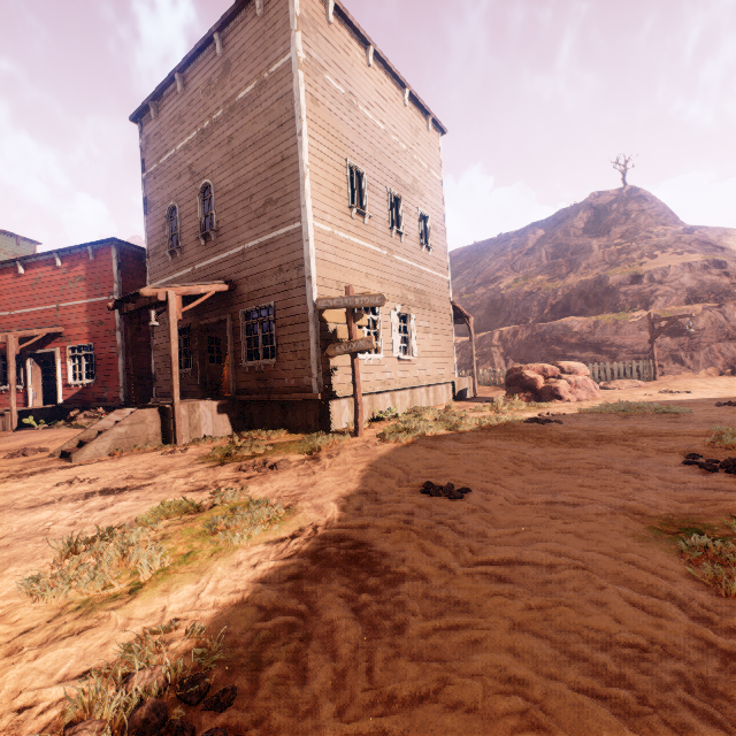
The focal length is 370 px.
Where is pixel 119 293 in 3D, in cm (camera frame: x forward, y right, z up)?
(1395, -944, 281)

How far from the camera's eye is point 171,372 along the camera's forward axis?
28.4 feet

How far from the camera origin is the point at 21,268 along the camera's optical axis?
15.2 meters

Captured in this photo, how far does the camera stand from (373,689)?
1716 mm

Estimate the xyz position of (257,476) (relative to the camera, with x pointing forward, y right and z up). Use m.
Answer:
(5.49, -1.66, -1.62)

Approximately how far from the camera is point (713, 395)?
11016 millimetres

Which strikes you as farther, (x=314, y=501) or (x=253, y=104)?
(x=253, y=104)

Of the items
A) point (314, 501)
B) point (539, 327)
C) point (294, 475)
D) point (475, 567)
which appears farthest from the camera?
point (539, 327)

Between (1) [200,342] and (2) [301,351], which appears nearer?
(2) [301,351]

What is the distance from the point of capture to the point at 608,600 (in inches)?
88.0

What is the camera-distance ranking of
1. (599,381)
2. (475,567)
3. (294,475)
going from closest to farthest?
1. (475,567)
2. (294,475)
3. (599,381)

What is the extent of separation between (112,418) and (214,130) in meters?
8.41

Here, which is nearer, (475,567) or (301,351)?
(475,567)

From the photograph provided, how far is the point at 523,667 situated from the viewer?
1.80 m

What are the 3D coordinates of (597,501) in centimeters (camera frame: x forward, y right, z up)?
(379, 236, -138)

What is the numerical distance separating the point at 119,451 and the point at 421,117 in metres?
14.6

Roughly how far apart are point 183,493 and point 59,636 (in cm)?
269

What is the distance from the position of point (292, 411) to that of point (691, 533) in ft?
25.0

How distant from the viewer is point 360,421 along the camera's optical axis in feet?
25.8

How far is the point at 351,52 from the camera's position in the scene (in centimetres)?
1037

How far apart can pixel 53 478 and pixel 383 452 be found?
18.2ft

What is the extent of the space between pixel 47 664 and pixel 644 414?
10160 mm

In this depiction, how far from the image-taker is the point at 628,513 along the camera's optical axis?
11.3 feet
